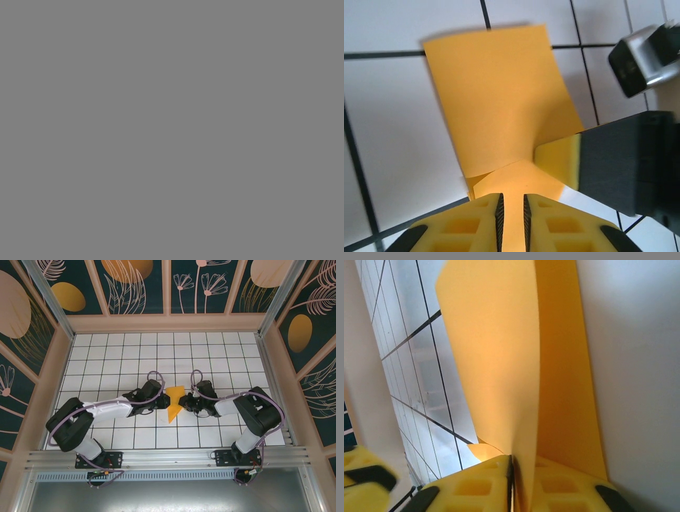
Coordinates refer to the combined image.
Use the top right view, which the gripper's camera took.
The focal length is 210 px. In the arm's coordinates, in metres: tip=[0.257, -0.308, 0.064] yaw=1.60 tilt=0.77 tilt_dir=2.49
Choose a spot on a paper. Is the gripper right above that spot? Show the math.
Paper: at (496, 94)
Spot straight below the gripper: (470, 185)
Offset right in the image ≈ 0.015 m
Offset up in the image ≈ 0.064 m
Image right, in the arm's axes = (cos(yaw), sin(yaw)) = (cos(1.60), sin(1.60)) = (-0.029, 1.000)
Image up, in the arm's axes = (-sin(yaw), cos(yaw)) = (-1.000, -0.029)
Move = offset right × image right + offset up × image up = 0.015 × (-0.029, 1.000) + 0.064 × (-1.000, -0.029) = (-0.064, 0.013) m
Target = tip + move = (0.257, -0.308) + (-0.064, 0.013) = (0.193, -0.295) m
Length of the move = √((-0.064)² + 0.013²) = 0.065 m
Lined up (within 0.02 m)? 0.065 ≥ 0.02, so no
